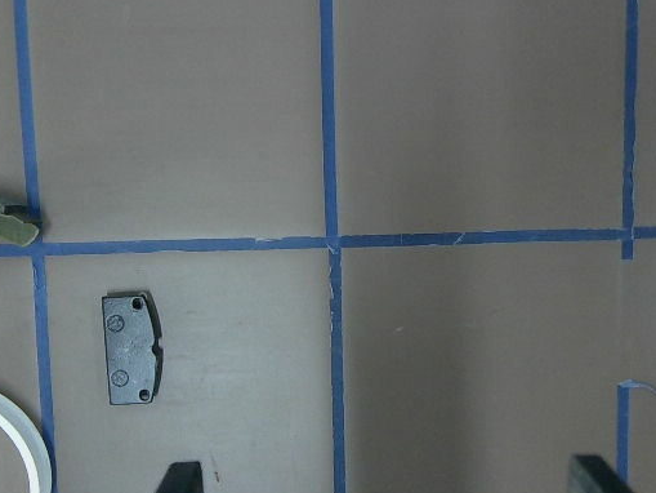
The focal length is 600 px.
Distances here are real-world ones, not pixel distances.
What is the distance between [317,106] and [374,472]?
30.8cm

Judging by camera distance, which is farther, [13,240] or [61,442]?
[61,442]

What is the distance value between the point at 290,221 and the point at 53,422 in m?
0.259

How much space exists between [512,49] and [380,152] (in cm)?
13.3

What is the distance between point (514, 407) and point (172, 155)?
1.151 ft

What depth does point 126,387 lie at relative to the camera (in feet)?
1.594

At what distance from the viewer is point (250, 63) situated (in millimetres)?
478

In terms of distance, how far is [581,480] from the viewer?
0.442 feet

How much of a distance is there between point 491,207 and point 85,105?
33.6cm

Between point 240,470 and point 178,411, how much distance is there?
72 mm

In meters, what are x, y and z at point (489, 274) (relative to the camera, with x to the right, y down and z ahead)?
(0.133, 0.023, 0.491)

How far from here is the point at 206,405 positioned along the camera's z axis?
49.6cm

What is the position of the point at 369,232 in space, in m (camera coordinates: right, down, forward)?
(0.034, -0.011, 0.488)

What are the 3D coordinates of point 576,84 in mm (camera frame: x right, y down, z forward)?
(200, -130, 481)

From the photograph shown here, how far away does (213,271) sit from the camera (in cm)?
48.9

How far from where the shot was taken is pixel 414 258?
0.490 m

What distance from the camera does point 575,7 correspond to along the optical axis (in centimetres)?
47.7

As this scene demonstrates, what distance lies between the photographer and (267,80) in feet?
1.571

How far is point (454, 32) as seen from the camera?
47.8 centimetres
